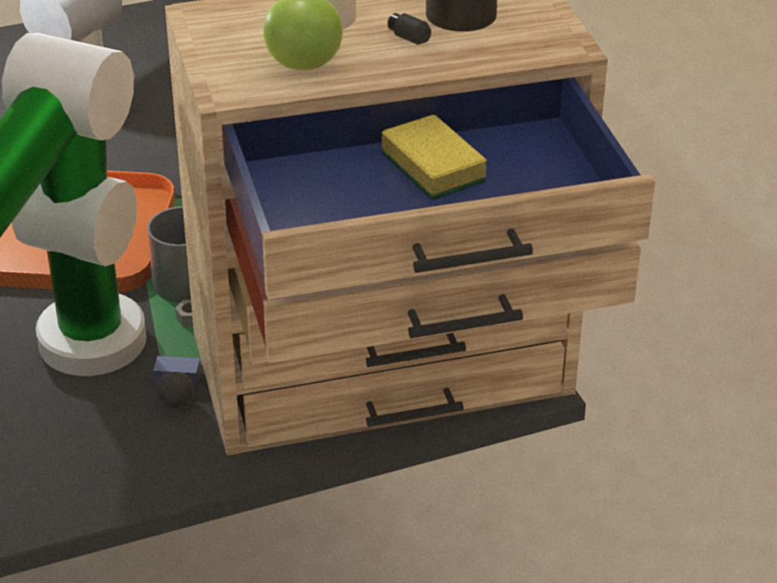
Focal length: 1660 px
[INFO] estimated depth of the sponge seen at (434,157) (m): 1.66
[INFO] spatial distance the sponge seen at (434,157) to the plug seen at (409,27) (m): 0.15
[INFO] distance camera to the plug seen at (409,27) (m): 1.71
